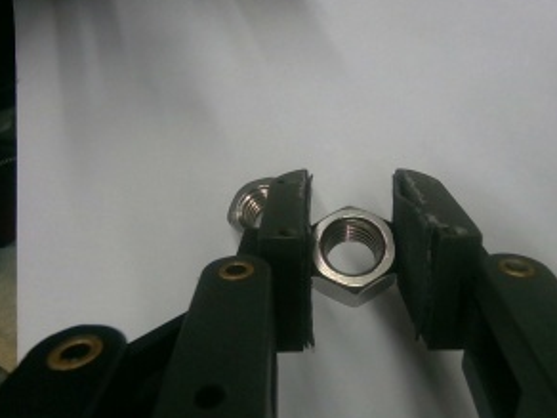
In terms of depth, which comes first from the camera: the spot at pixel [502, 394] or the spot at pixel [365, 369]?

the spot at pixel [502, 394]

Which of the spot at pixel [544, 292] or the spot at pixel [168, 294] is the shorter distance from the camera?

That's the spot at pixel [544, 292].

Given the spot at pixel [283, 413] and the spot at pixel [340, 79], return the one farther from the camera.

Farther: the spot at pixel [340, 79]

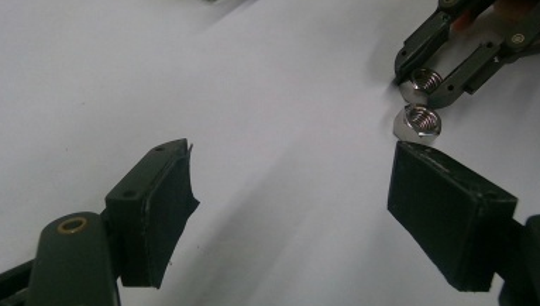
In terms of depth, which comes first from the camera: the spot at pixel [13, 38] or the spot at pixel [492, 20]?

the spot at pixel [13, 38]

Which of the spot at pixel [358, 23] or the spot at pixel [109, 69] is the shorter distance from the camera?

That's the spot at pixel [109, 69].

Given the spot at pixel [526, 198] and the spot at pixel [13, 141], return the one farther from the camera.

Farther: the spot at pixel [526, 198]

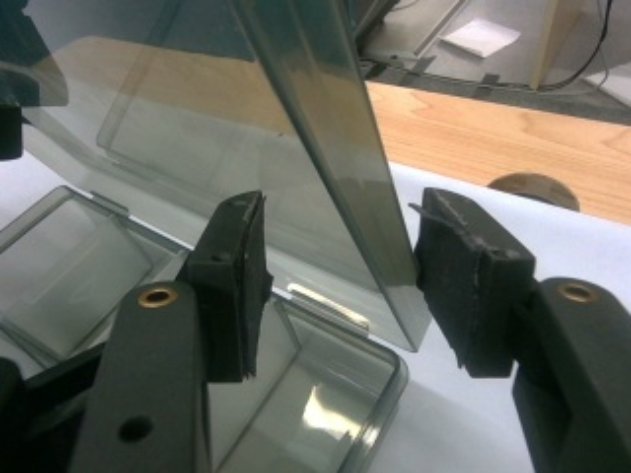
In terms of depth, which comes first from the camera: the spot at pixel [397, 255] or the spot at pixel [95, 359]?

the spot at pixel [95, 359]

Which of the spot at pixel [407, 140] or the spot at pixel [91, 284] is the shorter distance from the camera?

That's the spot at pixel [91, 284].

Given the spot at pixel [476, 42] and the spot at pixel [622, 142], return the one farther from the camera.

Farther: the spot at pixel [476, 42]

